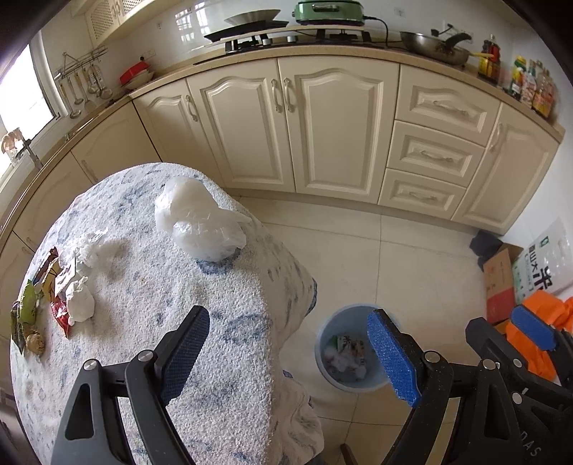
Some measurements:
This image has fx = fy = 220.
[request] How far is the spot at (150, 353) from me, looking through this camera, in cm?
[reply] Roughly 6.8 cm.
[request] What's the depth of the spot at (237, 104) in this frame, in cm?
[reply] That's 73.6 cm.
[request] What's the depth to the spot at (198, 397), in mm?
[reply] Around 107 mm.
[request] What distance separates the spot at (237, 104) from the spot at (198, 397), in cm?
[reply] Around 93.3 cm.
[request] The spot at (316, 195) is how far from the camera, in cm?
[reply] That's 106.5 cm.
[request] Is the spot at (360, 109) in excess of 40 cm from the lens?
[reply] yes
